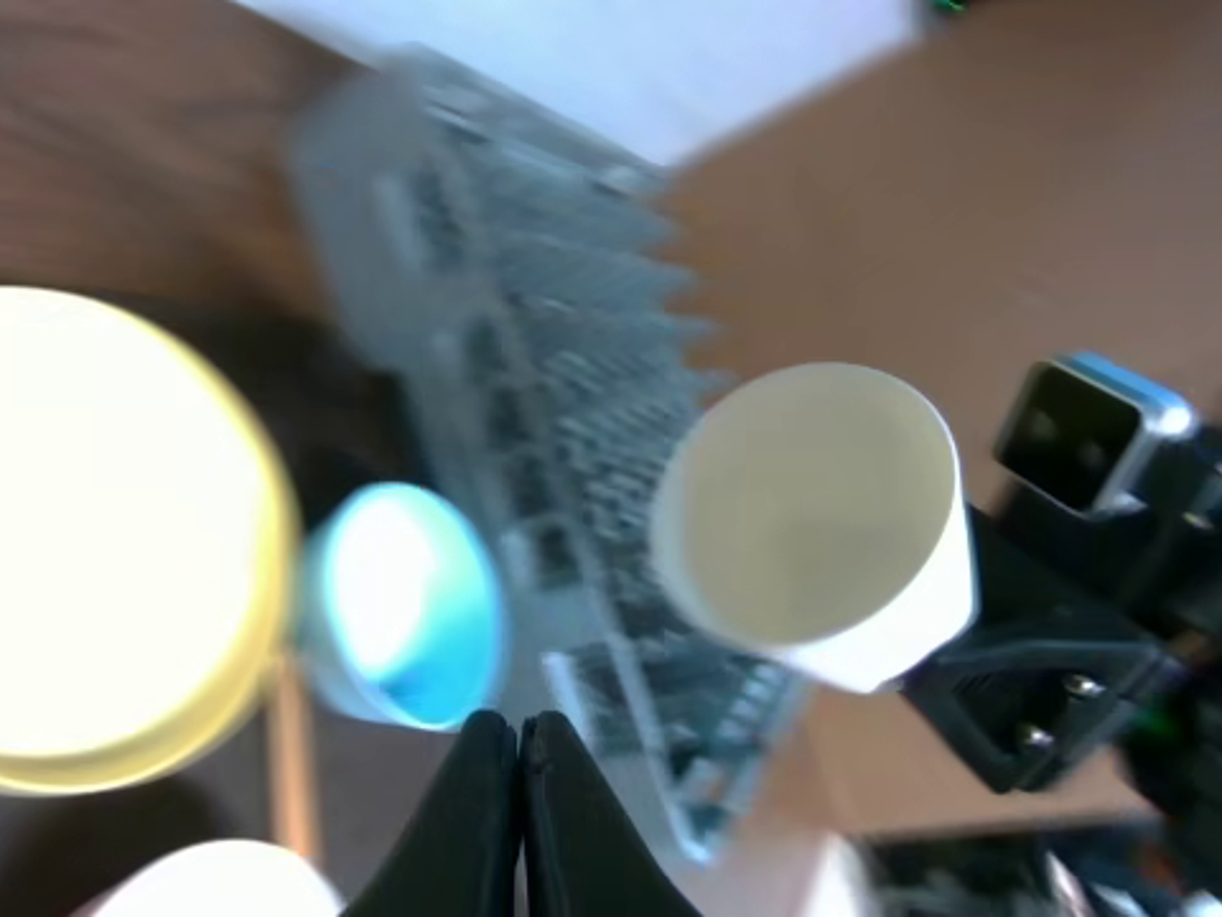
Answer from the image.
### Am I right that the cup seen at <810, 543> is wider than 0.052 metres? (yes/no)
Yes

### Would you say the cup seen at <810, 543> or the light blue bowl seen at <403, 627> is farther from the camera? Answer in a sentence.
The light blue bowl is more distant.

